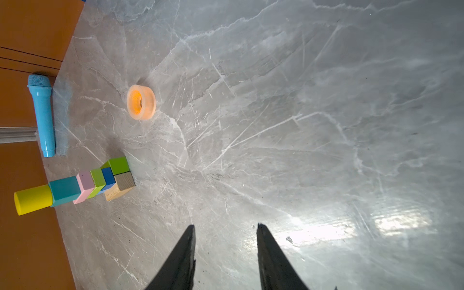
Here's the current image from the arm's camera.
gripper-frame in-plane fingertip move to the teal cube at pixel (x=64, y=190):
10 in left and 3 in down
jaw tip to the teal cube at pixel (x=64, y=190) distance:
11 in
